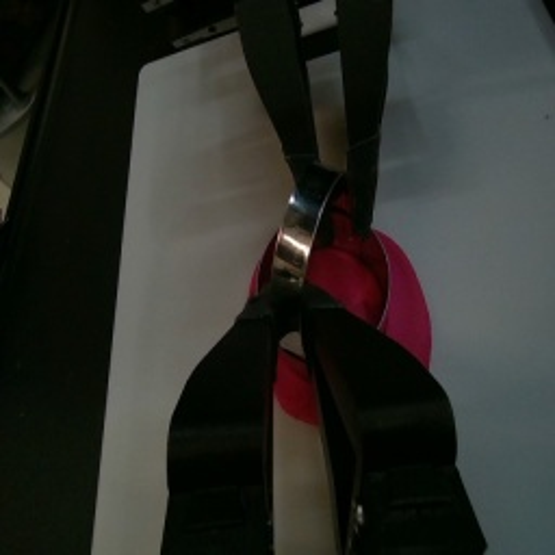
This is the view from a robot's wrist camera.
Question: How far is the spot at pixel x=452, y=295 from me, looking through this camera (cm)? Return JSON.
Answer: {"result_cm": 14.9}

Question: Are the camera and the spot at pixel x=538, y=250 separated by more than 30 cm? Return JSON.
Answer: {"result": false}

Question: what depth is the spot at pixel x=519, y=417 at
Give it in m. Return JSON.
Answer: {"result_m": 0.133}

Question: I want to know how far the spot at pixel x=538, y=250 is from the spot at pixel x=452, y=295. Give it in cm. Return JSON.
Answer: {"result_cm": 4.1}

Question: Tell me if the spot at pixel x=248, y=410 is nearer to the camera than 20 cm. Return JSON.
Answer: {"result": true}

